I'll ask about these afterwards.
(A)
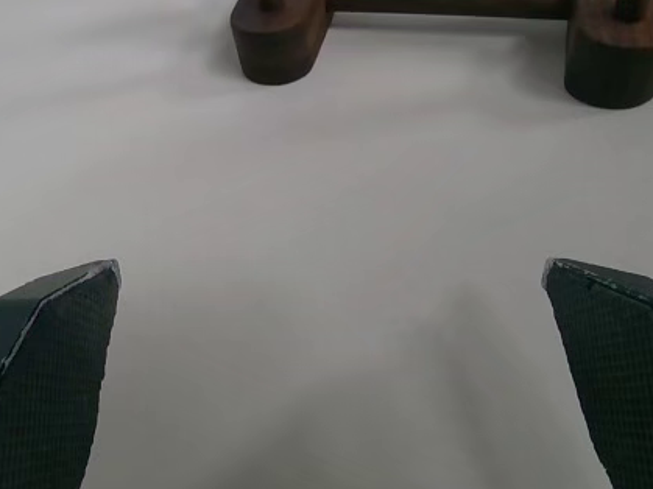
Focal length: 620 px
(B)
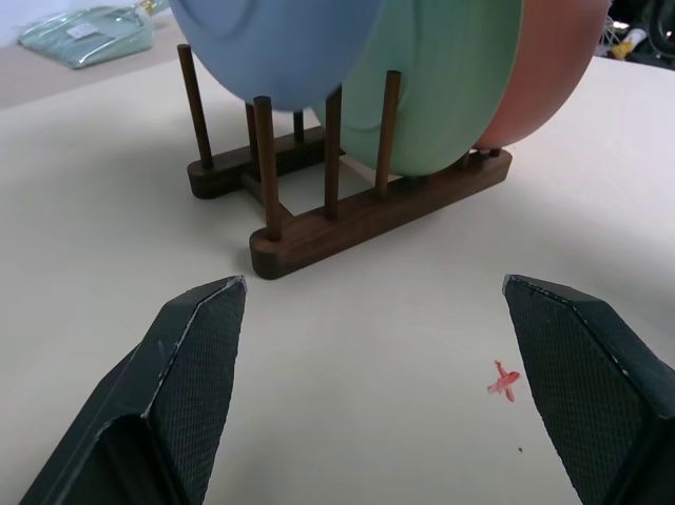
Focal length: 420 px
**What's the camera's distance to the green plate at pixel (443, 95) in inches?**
Approximately 8.6 in.

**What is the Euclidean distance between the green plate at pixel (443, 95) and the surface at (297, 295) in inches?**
Roughly 5.2 in.

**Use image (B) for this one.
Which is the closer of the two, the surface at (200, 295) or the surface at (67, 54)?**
It looks like the surface at (200, 295) is nearer.

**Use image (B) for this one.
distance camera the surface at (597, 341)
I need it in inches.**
Roughly 2.7 in from the viewpoint.

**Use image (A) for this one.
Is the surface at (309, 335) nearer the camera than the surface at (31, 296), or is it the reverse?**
The surface at (31, 296) sits closer.

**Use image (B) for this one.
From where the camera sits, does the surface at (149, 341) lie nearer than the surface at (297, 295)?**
yes

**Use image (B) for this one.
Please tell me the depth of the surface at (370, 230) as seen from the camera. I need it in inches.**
The camera is 10.1 in from the surface at (370, 230).

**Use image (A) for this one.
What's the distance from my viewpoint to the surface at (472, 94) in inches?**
Somewhere near 6.7 in.

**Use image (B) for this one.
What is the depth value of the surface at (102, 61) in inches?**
Looks like 20.2 in.

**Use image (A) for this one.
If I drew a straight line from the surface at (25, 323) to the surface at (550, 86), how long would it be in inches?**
I'd say 5.8 in.

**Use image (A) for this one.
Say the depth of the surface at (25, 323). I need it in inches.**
The surface at (25, 323) sits about 2.7 in away.

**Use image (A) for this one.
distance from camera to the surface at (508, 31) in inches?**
Maybe 7.3 in.

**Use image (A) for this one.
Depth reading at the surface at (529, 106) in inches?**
I'd estimate 6.5 in.

